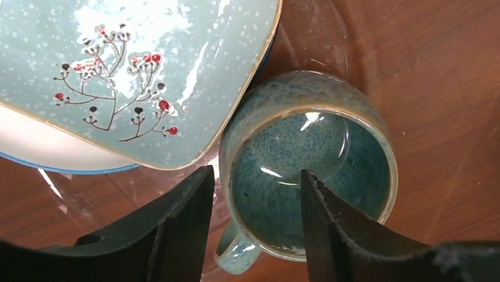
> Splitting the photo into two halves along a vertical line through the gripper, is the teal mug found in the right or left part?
right
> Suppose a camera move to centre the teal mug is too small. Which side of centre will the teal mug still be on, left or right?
right
